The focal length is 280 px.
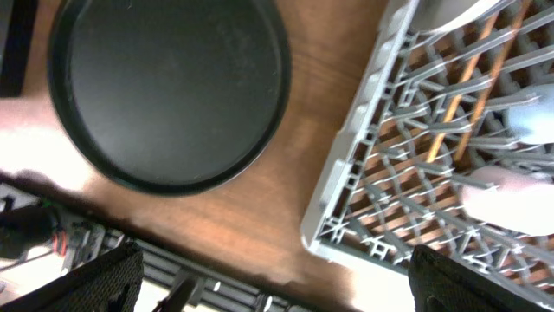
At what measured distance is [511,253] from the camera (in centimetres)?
39.3

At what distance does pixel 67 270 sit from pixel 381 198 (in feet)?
1.596

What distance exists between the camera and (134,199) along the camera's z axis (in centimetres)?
44.2

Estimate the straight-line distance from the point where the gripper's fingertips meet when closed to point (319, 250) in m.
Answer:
0.314

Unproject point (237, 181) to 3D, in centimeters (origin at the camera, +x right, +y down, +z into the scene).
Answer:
(-5.6, 4.0, 42.7)

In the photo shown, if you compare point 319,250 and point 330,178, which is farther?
point 319,250

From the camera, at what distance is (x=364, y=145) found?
400 millimetres

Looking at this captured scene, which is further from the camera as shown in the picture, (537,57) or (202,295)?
(202,295)

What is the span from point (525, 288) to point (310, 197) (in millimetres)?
325

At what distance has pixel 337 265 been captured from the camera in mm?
420

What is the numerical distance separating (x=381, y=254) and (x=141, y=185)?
0.373 metres

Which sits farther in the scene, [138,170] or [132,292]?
[138,170]

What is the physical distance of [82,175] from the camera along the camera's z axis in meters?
0.447

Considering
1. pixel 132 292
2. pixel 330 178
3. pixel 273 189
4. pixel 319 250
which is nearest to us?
pixel 132 292

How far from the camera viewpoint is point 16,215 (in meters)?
0.375

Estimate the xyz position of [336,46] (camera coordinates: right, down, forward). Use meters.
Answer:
(0.089, -0.157, 0.404)

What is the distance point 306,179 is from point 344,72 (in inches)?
6.49

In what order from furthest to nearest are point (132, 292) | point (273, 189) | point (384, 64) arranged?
point (273, 189) → point (384, 64) → point (132, 292)

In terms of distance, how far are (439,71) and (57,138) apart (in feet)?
1.911

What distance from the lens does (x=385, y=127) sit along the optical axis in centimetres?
39.7

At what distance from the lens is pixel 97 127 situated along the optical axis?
1.436 feet

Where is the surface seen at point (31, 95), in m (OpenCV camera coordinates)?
(-0.389, -0.095, 0.446)

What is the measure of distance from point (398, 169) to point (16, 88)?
1.953 ft

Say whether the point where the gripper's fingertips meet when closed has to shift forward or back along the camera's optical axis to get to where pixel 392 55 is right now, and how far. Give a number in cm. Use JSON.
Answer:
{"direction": "forward", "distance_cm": 20.9}

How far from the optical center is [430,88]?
38.2cm

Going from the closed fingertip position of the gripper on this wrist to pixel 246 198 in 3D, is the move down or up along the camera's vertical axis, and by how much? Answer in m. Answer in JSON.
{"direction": "down", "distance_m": 0.032}

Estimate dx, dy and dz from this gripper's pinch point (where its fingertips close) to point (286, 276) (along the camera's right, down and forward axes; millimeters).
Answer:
(19, 150, 334)
